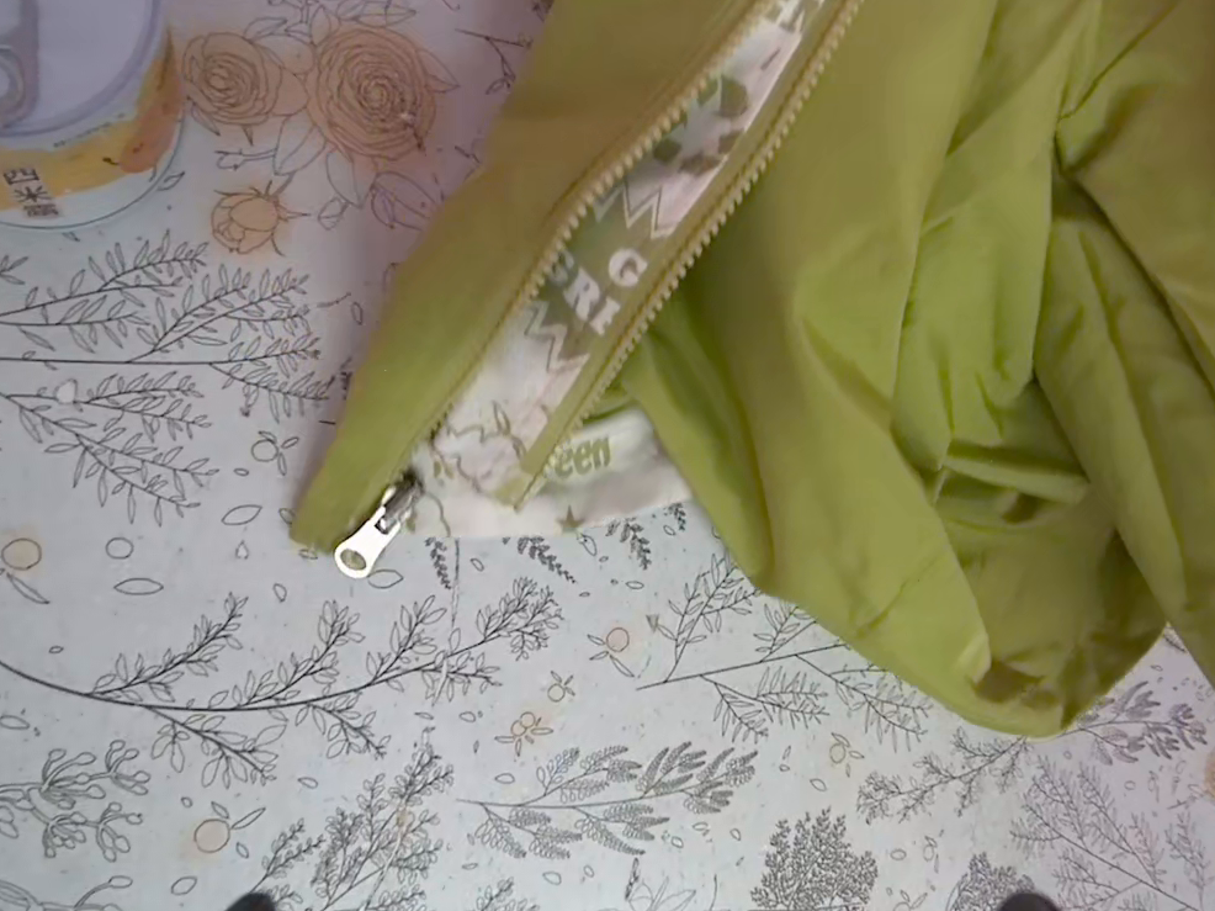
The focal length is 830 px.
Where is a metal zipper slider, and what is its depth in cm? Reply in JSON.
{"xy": [356, 555], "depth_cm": 25.8}
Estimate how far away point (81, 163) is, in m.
0.201
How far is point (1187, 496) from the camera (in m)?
0.269
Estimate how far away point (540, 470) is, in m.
0.218
